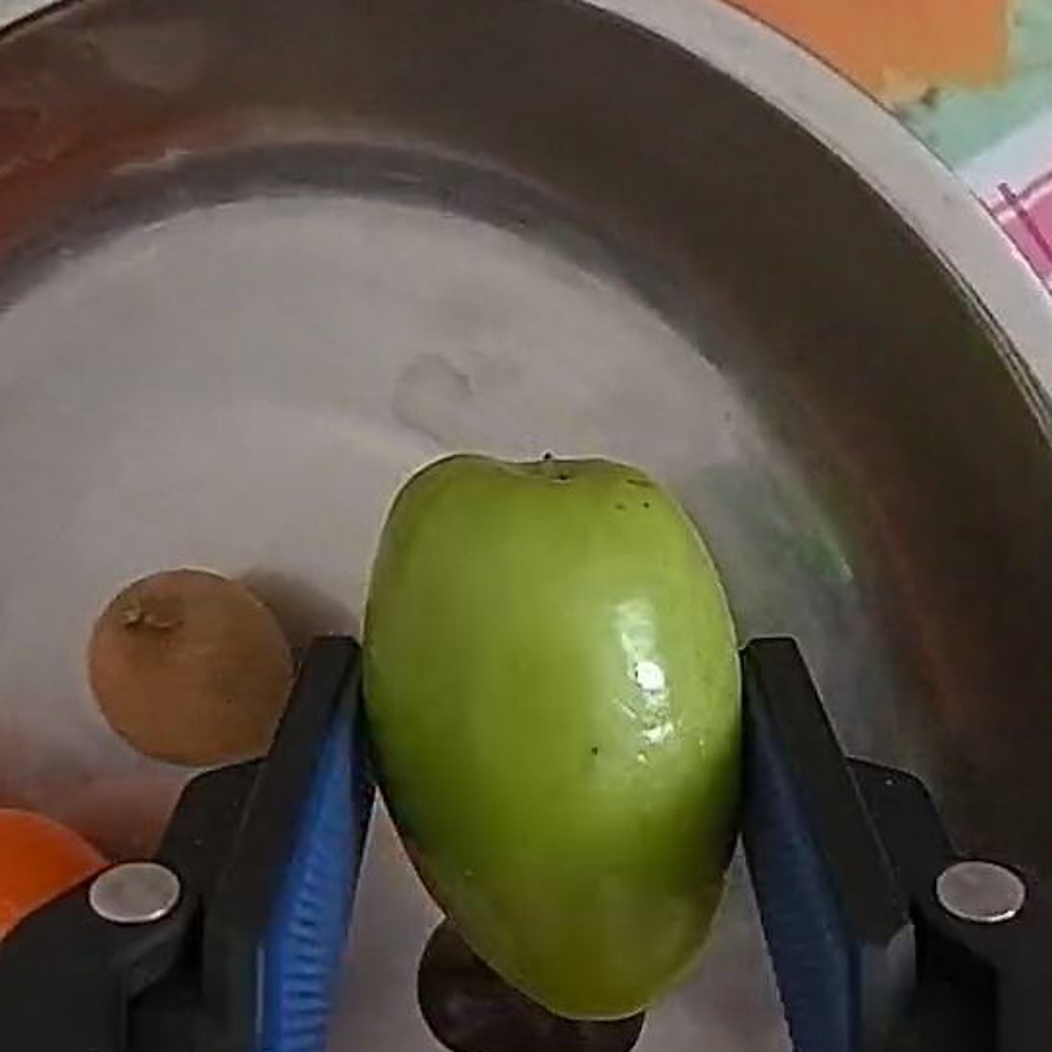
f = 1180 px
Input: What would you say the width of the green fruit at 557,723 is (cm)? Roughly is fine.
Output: 3
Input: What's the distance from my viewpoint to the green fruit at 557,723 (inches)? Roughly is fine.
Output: 4
